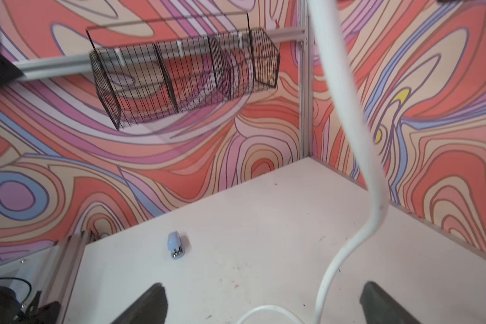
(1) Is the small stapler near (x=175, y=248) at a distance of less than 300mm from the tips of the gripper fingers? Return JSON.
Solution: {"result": false}
